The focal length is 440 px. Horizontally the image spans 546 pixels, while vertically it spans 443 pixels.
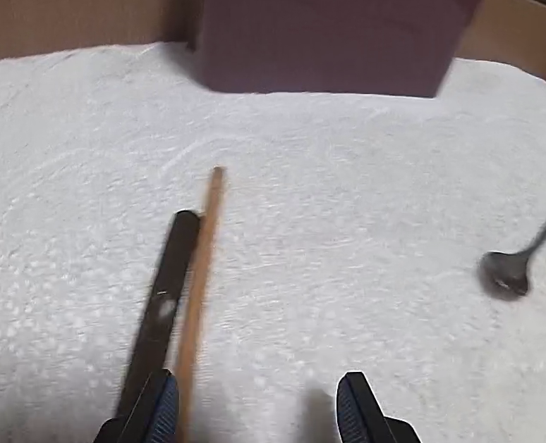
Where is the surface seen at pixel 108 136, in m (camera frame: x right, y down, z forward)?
(-0.082, -0.045, 0.207)

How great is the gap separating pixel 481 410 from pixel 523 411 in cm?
2.1

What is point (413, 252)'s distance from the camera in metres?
0.18

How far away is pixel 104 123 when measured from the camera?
0.703 ft

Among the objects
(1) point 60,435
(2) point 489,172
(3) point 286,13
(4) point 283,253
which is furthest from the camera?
(2) point 489,172

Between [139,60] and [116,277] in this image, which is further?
[139,60]

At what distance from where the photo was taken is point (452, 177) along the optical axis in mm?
230

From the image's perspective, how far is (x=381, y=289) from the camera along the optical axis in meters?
0.17

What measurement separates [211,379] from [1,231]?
10.8 centimetres

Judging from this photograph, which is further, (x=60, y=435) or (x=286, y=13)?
(x=286, y=13)

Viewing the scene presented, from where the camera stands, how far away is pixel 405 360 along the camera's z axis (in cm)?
14.8

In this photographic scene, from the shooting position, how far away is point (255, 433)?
0.398 feet

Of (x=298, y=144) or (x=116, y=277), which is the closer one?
(x=116, y=277)

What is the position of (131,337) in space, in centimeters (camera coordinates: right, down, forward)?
(-4.7, 3.8, 13.6)

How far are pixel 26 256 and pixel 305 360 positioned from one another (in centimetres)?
11.4

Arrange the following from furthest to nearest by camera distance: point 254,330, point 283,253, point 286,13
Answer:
point 286,13 → point 283,253 → point 254,330

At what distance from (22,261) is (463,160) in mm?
239

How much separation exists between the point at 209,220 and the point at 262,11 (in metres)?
0.12

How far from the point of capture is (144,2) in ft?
0.85

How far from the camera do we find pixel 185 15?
27.5cm

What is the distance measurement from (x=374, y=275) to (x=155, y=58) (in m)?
0.20

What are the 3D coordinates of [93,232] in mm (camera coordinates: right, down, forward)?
(-72, 3, 164)

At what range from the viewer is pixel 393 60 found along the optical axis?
0.26 meters
